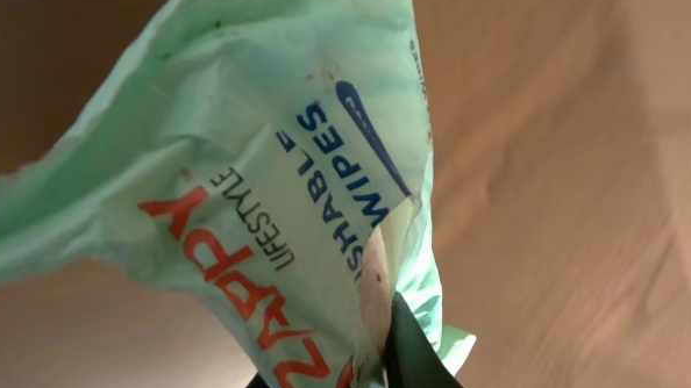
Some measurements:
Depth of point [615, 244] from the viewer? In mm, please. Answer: 298
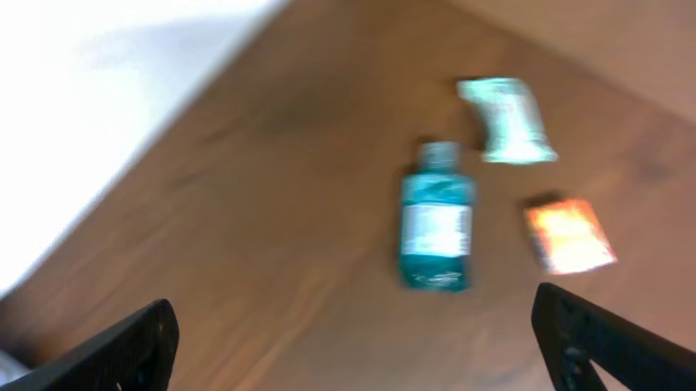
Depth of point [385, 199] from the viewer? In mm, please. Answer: 460
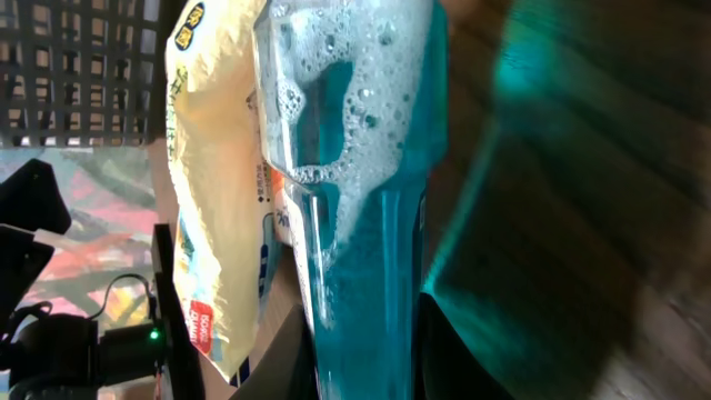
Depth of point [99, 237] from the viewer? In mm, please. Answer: 950
